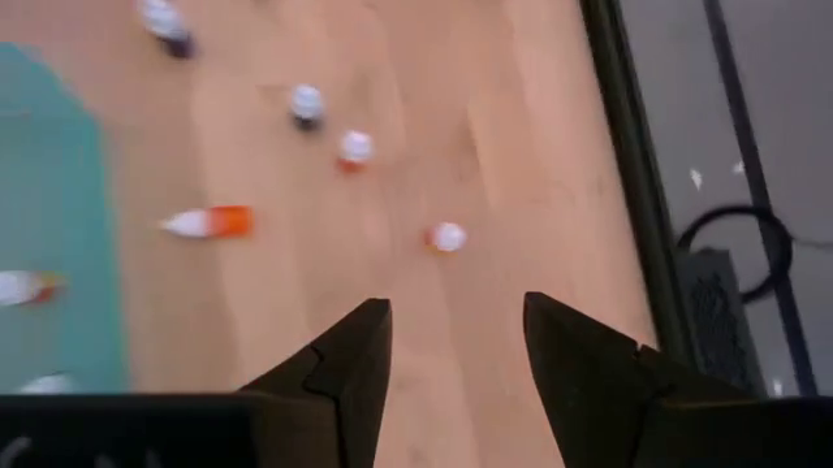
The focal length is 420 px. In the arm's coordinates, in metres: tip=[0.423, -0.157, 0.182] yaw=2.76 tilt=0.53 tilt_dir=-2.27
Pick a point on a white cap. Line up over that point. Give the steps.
White cap: pixel (307, 104)
Spot straight below the gripper: (386, 301)
Error right in the picture ≈ -0.053 m
Error up in the picture ≈ 0.116 m
Picture right, in the arm's axes = (cos(yaw), sin(yaw)) = (cos(2.76), sin(2.76)) = (-0.928, 0.372)
Picture up, in the arm's axes = (-sin(yaw), cos(yaw)) = (-0.372, -0.928)
Move = error right × picture right + error up × picture up = -0.053 × (-0.928, 0.372) + 0.116 × (-0.372, -0.928) = (0.006, -0.127) m
Target = tip + move = (0.423, -0.157) + (0.006, -0.127) = (0.429, -0.284) m
Distance to move = √(0.006² + (-0.127)²) = 0.127 m
Lined up to begin with (within 0.02 m)? 0.127 ≥ 0.02, so no
